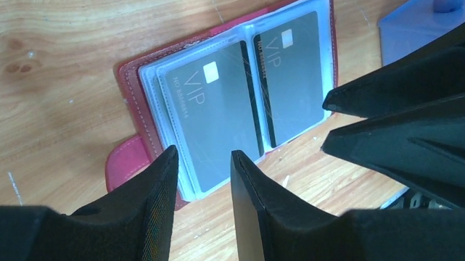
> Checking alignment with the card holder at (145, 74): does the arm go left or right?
left
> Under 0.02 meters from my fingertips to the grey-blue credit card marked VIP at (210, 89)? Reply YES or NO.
NO
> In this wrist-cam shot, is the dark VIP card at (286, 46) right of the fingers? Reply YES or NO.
YES
